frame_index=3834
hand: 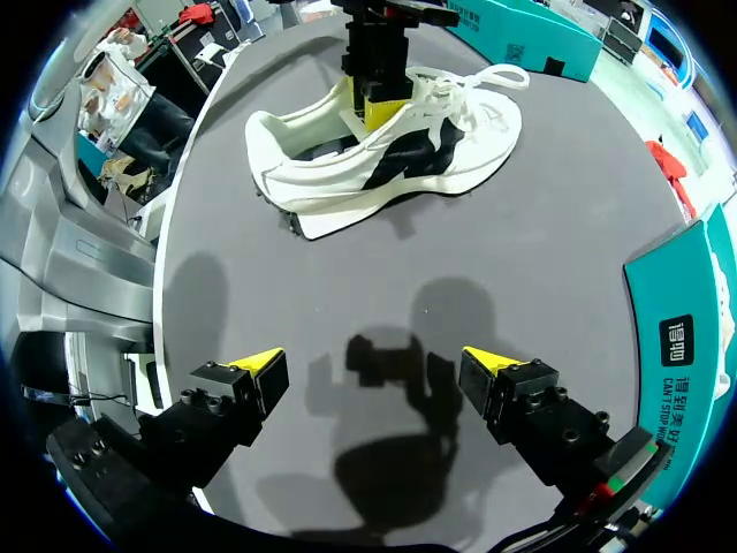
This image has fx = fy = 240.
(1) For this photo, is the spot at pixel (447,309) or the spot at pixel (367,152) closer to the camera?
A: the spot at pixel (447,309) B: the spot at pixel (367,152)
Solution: B
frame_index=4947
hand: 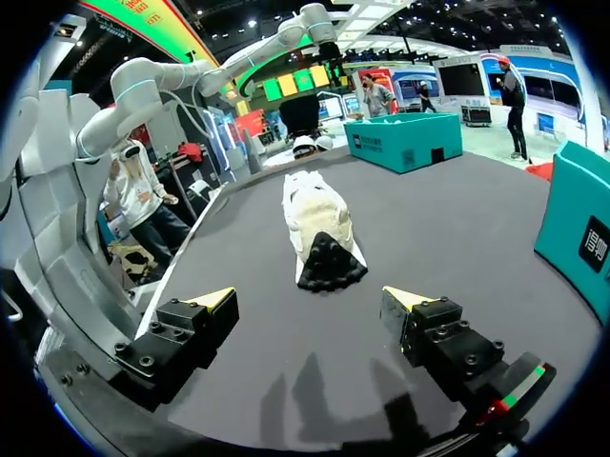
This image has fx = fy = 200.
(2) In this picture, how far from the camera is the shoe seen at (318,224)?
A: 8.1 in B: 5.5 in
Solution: A
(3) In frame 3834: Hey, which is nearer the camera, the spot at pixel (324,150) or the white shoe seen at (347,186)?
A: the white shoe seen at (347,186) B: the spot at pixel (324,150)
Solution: A
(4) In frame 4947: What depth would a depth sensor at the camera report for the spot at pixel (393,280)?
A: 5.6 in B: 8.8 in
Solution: B
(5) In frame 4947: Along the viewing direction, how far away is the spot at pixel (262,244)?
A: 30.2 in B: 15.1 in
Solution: B
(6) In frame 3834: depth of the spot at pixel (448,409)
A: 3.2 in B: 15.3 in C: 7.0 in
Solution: C
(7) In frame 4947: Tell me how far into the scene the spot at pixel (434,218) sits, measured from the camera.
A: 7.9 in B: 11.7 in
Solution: B
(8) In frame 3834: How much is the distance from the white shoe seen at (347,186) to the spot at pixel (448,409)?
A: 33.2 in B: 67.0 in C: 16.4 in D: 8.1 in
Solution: D
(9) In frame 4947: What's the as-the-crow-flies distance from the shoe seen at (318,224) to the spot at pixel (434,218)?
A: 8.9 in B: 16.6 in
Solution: A
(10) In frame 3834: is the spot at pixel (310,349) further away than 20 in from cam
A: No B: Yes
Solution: A
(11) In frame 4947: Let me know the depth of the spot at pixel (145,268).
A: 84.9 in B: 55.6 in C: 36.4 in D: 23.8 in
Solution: B
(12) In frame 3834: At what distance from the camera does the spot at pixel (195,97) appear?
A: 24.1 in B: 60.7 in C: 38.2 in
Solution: C
